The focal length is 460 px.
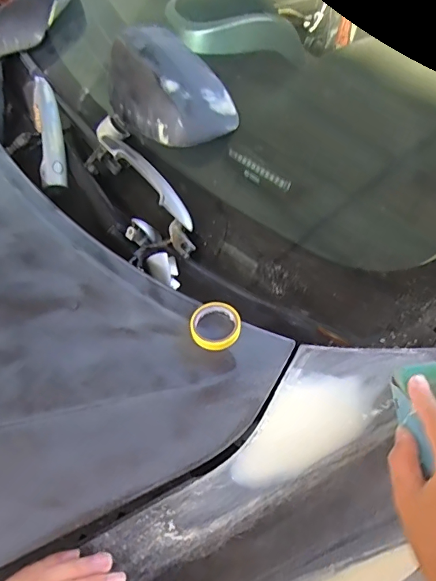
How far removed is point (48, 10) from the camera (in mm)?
824

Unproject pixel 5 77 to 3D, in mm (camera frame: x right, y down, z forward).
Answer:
(-386, -387, 834)

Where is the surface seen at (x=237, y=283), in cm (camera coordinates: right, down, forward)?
(2.3, -0.8, 52.6)

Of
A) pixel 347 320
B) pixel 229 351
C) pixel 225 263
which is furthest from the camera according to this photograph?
pixel 225 263

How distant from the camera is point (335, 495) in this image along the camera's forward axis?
417 millimetres

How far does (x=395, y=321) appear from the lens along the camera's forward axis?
46.0 centimetres

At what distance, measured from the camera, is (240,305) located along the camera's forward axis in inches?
20.48

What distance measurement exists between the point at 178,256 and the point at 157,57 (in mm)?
253

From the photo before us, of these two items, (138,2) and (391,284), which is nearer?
(391,284)

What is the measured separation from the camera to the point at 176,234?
0.537 meters

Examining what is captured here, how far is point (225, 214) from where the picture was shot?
54.4 cm

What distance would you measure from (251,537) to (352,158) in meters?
0.486

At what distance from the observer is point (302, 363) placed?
42.4cm

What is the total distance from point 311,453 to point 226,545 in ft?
0.352

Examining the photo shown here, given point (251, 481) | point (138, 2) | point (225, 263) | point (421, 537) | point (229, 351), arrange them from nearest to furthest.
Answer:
1. point (421, 537)
2. point (251, 481)
3. point (229, 351)
4. point (225, 263)
5. point (138, 2)

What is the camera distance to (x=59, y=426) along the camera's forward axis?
1.283 feet

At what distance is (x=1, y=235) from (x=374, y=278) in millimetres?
422

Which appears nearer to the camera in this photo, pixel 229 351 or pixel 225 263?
pixel 229 351

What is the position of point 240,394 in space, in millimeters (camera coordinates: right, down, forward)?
(20, 92, 407)

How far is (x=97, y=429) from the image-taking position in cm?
39.0

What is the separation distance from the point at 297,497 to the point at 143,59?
535mm

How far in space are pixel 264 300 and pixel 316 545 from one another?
0.832 ft

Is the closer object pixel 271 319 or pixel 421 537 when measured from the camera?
pixel 421 537
